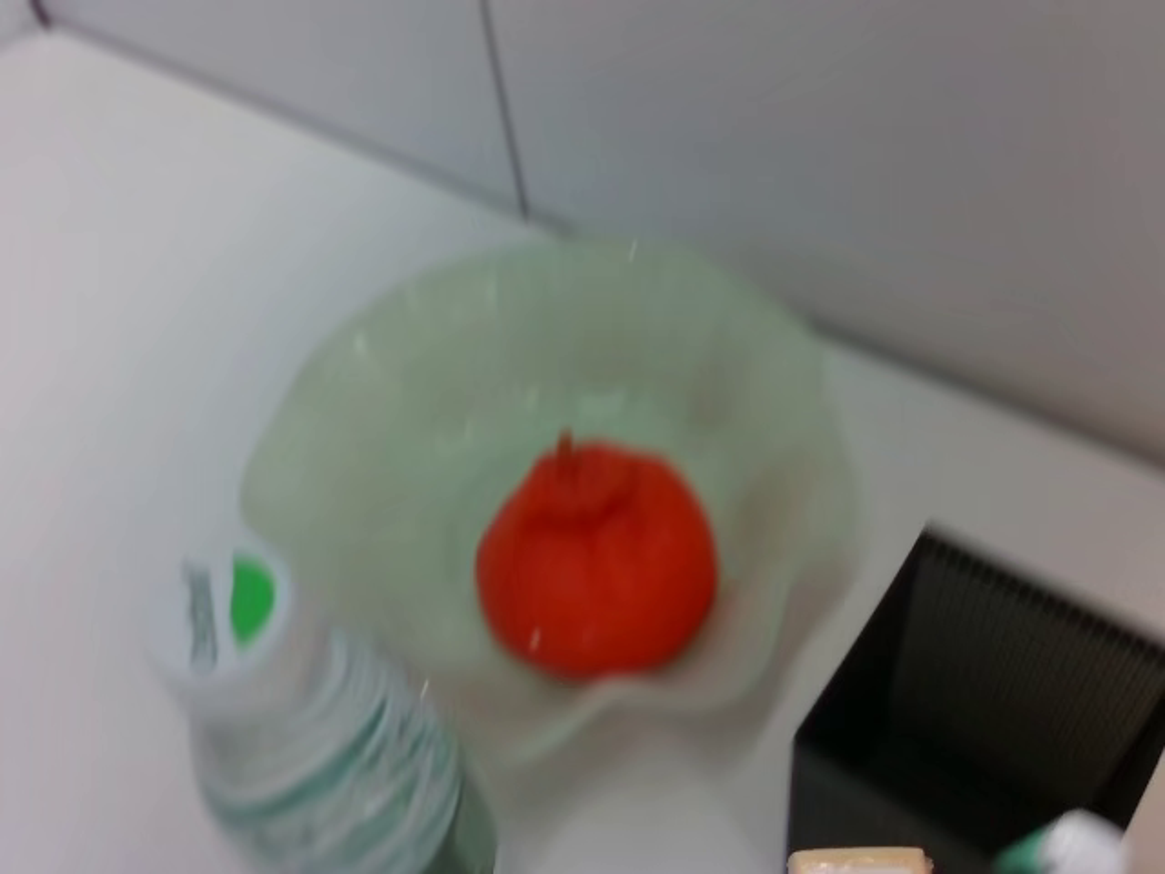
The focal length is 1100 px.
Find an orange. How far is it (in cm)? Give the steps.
Pixel: (594, 563)
Edges: (537, 668), (669, 461)
Size in pixels = √((669 − 537)² + (668 − 461)²) = 246 px
Actual size ≈ 8.5 cm
Distance = focal length × actual size ÷ size in pixels = 1100 × 8.5 ÷ 246 = 38.0 cm
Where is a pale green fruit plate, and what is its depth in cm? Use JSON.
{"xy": [765, 383], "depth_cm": 41.9}
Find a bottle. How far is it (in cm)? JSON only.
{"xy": [310, 763], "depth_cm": 25.0}
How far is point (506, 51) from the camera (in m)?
0.478
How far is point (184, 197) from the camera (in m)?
0.597
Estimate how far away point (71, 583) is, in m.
0.452
